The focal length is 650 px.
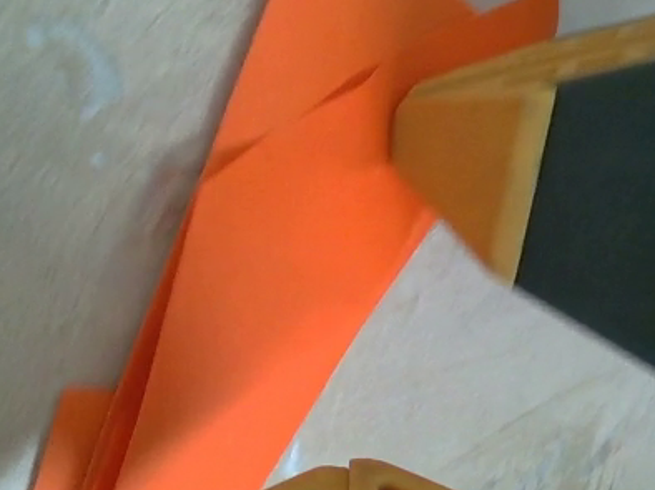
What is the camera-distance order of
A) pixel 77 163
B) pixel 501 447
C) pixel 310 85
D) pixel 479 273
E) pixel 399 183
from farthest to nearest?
pixel 501 447 → pixel 479 273 → pixel 399 183 → pixel 310 85 → pixel 77 163

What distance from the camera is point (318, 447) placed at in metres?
0.142

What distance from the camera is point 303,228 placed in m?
0.125

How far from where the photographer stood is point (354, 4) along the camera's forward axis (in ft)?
0.403

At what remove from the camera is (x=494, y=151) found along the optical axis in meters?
0.110

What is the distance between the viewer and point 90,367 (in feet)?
0.338

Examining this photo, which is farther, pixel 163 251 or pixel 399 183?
pixel 399 183

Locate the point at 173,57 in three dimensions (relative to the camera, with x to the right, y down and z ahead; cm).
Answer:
(-2.4, -2.9, 10.2)

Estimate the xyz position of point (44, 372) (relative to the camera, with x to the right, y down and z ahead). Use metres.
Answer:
(-0.043, 0.019, 0.098)

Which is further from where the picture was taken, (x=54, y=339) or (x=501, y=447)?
(x=501, y=447)

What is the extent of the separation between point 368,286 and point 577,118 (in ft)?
0.189

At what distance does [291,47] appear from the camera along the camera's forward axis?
115 millimetres

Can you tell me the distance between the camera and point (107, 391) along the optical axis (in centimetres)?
10.6

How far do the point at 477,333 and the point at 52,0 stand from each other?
129 mm

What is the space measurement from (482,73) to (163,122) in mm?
64

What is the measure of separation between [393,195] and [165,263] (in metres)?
0.054

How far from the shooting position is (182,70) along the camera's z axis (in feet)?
0.338

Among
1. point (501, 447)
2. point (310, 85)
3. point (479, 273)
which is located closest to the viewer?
point (310, 85)

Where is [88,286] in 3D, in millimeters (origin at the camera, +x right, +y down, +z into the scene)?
(-37, 6, 100)

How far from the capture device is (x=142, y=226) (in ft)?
0.341

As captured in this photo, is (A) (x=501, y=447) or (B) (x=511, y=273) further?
(A) (x=501, y=447)

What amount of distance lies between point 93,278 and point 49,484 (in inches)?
1.33
